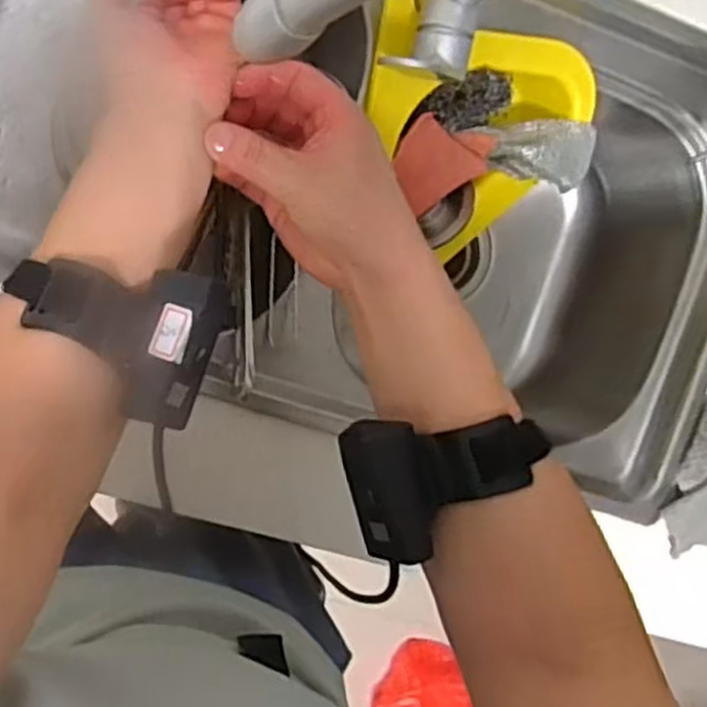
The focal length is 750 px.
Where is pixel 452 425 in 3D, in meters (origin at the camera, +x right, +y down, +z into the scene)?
(0.045, 0.035, 0.398)

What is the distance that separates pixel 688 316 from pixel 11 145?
0.630 metres

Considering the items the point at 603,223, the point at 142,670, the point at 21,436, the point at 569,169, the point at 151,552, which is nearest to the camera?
the point at 21,436

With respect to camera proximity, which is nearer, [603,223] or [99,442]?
[99,442]

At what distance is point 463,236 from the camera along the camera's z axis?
0.657 m

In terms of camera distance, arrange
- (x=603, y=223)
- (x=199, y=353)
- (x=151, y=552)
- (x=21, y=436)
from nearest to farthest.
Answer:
1. (x=21, y=436)
2. (x=199, y=353)
3. (x=151, y=552)
4. (x=603, y=223)

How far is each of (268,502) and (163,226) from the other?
1.005ft

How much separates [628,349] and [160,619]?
49.5 centimetres

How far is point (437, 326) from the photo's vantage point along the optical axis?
15.70 inches

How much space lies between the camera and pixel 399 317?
15.84 inches

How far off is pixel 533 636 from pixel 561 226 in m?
0.529

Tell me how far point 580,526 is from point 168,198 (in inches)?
10.27

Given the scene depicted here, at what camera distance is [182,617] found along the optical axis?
475 mm

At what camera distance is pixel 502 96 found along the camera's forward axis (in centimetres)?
62.8

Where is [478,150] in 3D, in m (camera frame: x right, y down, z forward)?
(0.095, -0.168, 0.647)

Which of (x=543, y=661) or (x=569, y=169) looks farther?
(x=569, y=169)

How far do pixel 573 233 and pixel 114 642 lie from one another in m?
0.613

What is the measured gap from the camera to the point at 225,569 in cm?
62.8

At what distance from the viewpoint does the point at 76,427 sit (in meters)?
0.321

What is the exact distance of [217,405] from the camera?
0.590m

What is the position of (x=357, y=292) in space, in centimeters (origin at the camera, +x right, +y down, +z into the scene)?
(-0.1, -3.4, 41.3)

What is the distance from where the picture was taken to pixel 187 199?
1.200ft

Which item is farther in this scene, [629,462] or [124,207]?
[629,462]
